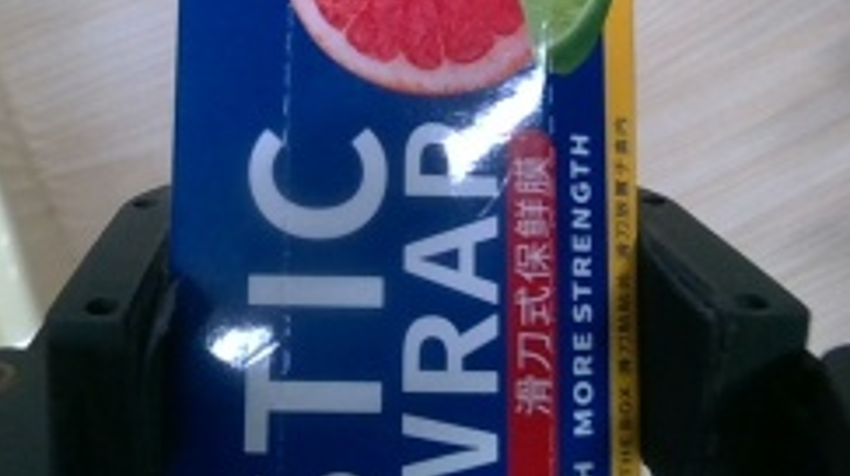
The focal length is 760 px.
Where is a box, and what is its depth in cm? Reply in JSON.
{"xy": [400, 204], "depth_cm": 8.3}
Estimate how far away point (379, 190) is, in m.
0.08
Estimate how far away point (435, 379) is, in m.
0.08
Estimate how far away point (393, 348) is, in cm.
8.2
